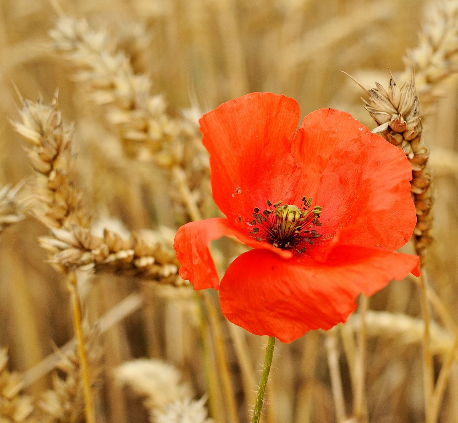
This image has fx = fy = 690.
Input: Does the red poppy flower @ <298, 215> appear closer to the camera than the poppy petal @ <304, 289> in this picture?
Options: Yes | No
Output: No
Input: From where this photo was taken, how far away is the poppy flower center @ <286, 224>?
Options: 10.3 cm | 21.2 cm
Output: 21.2 cm
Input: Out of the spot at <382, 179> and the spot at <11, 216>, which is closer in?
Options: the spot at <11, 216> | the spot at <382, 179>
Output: the spot at <382, 179>
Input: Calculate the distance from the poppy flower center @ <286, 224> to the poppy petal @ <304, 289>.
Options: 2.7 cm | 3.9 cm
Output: 3.9 cm
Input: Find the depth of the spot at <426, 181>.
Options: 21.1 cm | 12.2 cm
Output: 21.1 cm
